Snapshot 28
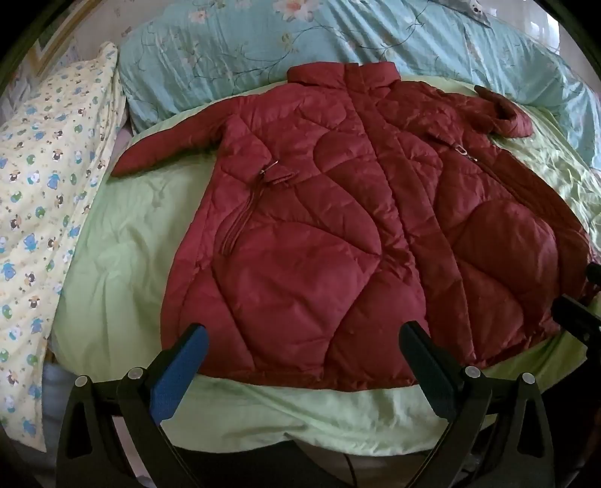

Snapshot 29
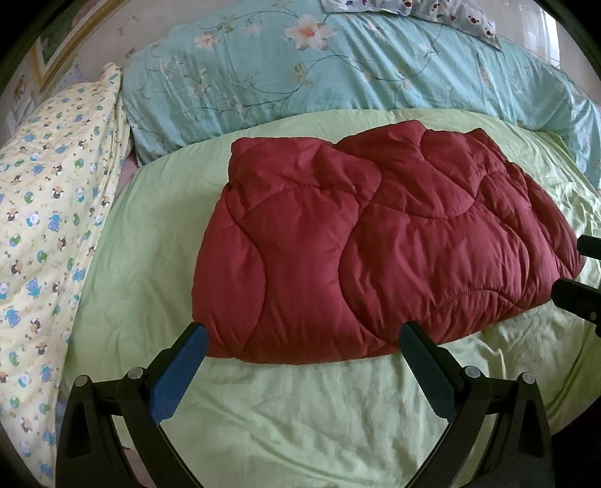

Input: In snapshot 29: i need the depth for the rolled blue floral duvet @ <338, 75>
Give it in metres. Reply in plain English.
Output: From the lens, the rolled blue floral duvet @ <338, 75> is about 0.491m away.
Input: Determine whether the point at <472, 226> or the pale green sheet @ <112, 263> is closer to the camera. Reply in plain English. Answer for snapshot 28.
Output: From the camera's viewpoint, the closer of the point at <472, 226> and the pale green sheet @ <112, 263> is the point at <472, 226>.
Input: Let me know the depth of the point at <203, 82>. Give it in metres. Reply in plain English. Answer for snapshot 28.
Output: The point at <203, 82> has a depth from the camera of 0.445m.
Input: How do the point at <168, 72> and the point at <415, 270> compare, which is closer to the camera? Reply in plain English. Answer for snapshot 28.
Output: Checking the point at <168, 72> against the point at <415, 270>, the one with less depth is the point at <415, 270>.
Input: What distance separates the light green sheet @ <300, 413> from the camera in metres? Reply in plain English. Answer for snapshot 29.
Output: The distance between the camera and the light green sheet @ <300, 413> comes out to 0.219m.
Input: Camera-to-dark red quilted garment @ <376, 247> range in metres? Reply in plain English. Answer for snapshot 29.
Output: From the lens, the dark red quilted garment @ <376, 247> is about 0.212m away.
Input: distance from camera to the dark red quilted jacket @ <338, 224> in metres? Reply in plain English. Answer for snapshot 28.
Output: The image puts the dark red quilted jacket @ <338, 224> at a depth of 0.256m.
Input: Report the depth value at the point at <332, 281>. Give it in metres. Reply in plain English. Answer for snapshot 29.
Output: In camera coordinates, the point at <332, 281> has a depth of 0.205m.
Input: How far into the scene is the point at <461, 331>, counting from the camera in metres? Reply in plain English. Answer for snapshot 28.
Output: The depth of the point at <461, 331> is 0.178m.
